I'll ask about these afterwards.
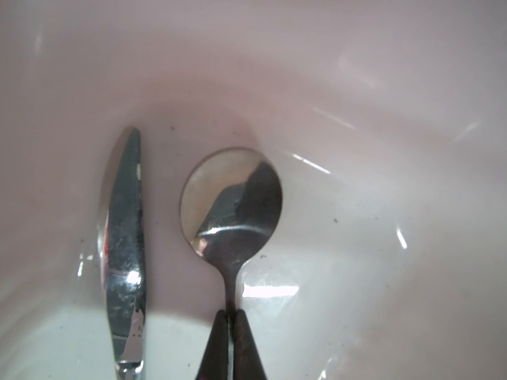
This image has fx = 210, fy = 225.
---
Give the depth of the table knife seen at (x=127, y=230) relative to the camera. about 7.2cm
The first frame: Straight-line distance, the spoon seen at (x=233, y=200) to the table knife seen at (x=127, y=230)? about 4.0cm
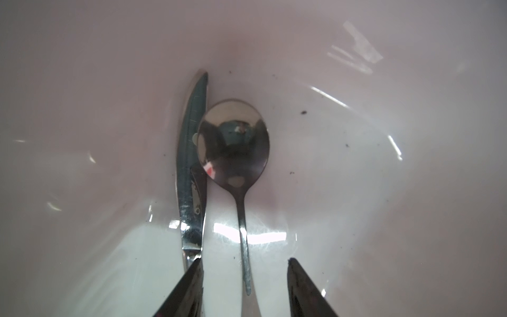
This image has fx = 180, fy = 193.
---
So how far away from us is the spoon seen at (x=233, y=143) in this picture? about 8.6cm
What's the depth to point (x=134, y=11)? about 7.6cm
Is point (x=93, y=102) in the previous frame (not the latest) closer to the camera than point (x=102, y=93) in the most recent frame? yes
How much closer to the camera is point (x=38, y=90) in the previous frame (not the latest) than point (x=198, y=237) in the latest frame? 5.0cm
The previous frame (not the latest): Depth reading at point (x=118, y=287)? about 7.7cm
